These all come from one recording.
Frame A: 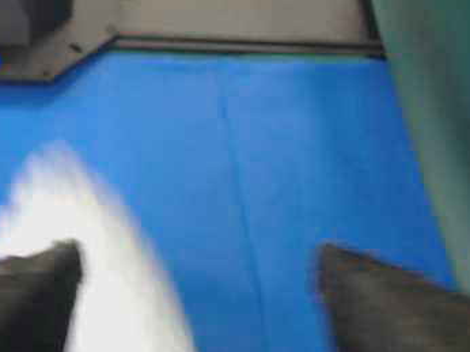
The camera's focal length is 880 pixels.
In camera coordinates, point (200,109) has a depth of 65.8 cm.
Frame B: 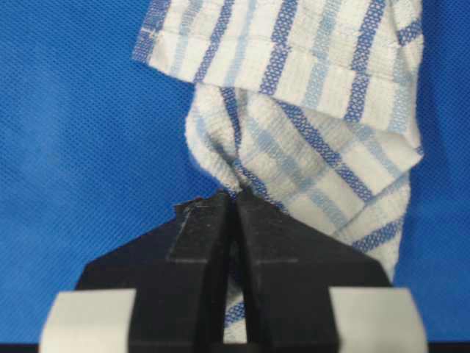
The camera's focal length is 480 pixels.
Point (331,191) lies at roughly 16.2 cm from the camera.
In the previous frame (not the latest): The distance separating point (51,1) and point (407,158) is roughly 28.9 cm.
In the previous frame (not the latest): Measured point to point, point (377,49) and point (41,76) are 27.7 cm apart.
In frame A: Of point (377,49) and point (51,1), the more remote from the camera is point (377,49).
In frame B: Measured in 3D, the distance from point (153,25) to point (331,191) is 8.3 cm.
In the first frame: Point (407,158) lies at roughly 67.8 cm from the camera.
